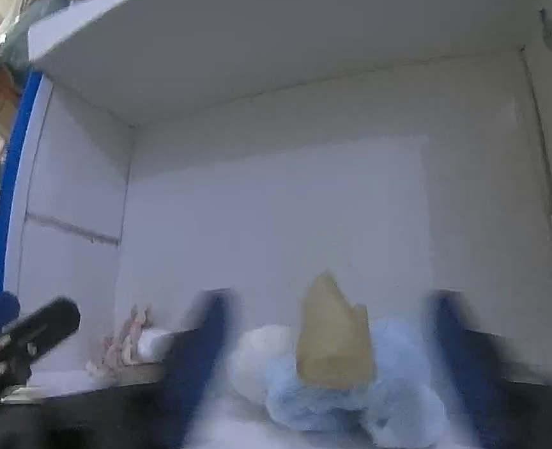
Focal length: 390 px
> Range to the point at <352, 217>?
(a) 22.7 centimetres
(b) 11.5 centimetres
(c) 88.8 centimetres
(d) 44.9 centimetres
(a)
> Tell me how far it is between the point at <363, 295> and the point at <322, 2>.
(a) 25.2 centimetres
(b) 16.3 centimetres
(b)
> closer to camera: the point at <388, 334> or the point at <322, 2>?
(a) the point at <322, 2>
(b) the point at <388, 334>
(b)
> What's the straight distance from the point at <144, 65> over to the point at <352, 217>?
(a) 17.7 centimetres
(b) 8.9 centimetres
(a)
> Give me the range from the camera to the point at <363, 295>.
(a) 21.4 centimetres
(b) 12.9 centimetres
(a)
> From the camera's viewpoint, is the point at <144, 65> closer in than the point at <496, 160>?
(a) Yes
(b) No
(b)
